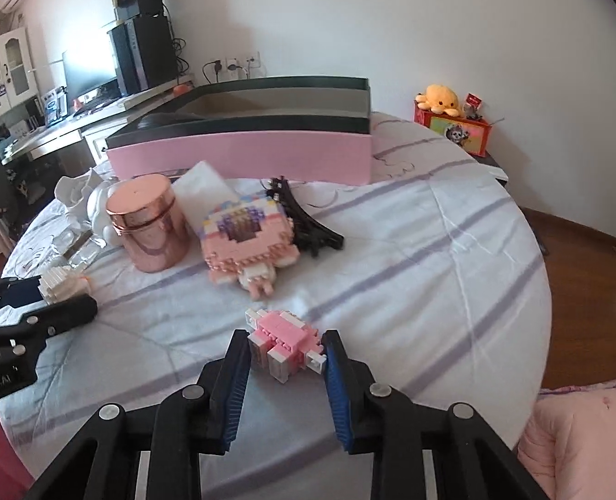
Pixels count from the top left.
is pixel (252, 188) behind pixel (215, 312) depth-wise
Answer yes or no. Answer: yes
Compared with pixel (318, 68), is pixel (162, 213) closer to the camera? Answer yes or no. Answer: yes
Say the depth of pixel (414, 308). Answer: 0.138 m
what is distance of pixel (69, 426) to the camera Answer: 0.081 m
the depth at pixel (228, 289)? Answer: 0.154 m
For the log: distance between pixel (69, 426) and pixel (318, 68)? Answer: 1.428 m
How far is pixel (252, 188) to pixel (162, 213)? Answer: 0.097 m
Can you measure pixel (228, 289) to pixel (215, 312)? Answer: 0.017 m
